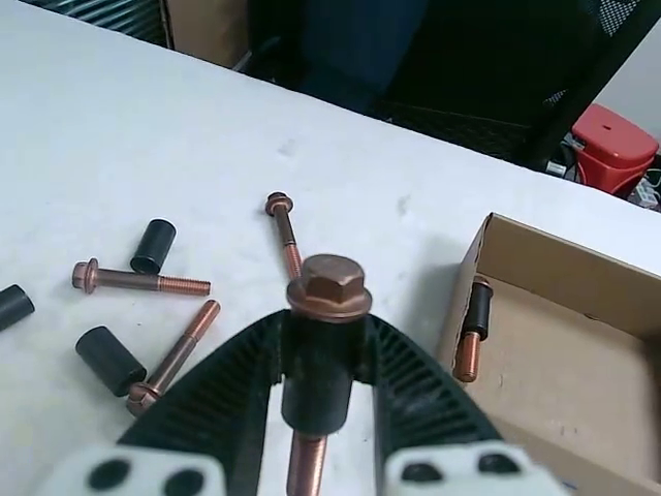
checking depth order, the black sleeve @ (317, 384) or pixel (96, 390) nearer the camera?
I'd say the black sleeve @ (317, 384).
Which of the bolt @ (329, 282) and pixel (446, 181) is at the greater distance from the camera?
That's pixel (446, 181).
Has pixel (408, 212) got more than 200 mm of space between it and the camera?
Yes.
